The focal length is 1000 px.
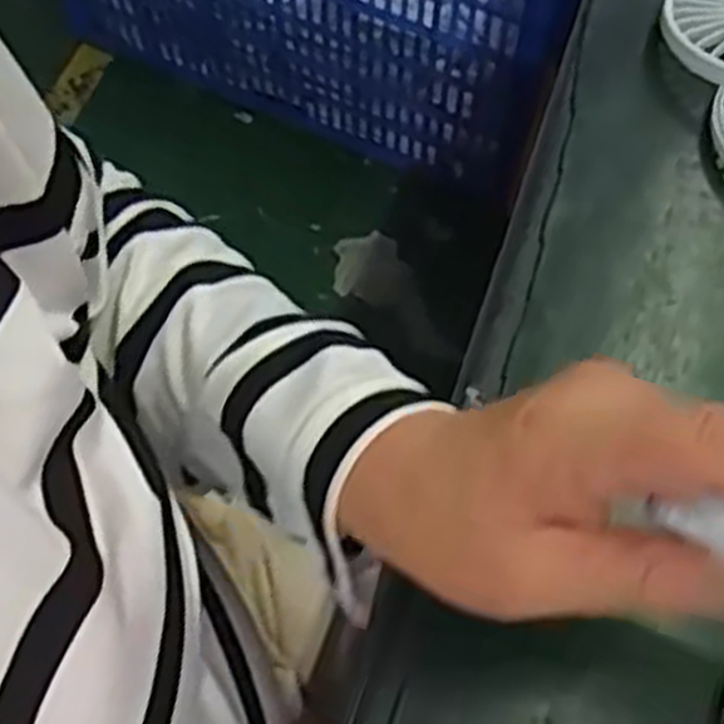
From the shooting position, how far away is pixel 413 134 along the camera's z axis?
123.5cm

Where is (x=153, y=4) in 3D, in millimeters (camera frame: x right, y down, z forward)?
(-244, -429, 1247)

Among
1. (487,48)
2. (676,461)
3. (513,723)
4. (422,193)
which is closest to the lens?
(676,461)

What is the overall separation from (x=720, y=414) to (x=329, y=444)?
122mm

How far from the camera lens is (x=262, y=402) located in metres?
0.31

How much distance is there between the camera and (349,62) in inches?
46.31

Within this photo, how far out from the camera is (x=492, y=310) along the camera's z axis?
377mm

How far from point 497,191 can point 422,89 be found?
0.15 m

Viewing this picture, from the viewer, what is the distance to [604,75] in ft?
1.46

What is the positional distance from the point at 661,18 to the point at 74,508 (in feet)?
1.09

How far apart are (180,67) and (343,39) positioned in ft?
0.91

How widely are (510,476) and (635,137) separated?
0.23m

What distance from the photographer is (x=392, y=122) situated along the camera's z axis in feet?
4.06

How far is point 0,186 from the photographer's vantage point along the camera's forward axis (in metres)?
0.25

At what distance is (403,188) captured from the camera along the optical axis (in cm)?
129.8

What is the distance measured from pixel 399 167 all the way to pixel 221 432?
100.5 centimetres

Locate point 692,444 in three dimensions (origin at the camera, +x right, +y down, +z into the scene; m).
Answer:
(0.075, 0.019, 0.219)

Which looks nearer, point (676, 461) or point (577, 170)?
point (676, 461)

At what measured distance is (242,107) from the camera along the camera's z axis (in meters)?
1.33

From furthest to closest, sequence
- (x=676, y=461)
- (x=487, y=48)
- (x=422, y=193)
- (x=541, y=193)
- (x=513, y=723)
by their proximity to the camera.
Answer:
(x=422, y=193)
(x=487, y=48)
(x=541, y=193)
(x=513, y=723)
(x=676, y=461)

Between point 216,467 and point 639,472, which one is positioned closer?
point 639,472

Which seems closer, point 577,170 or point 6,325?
point 6,325

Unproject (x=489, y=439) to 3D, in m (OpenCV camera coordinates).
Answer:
(0.033, 0.020, 0.253)
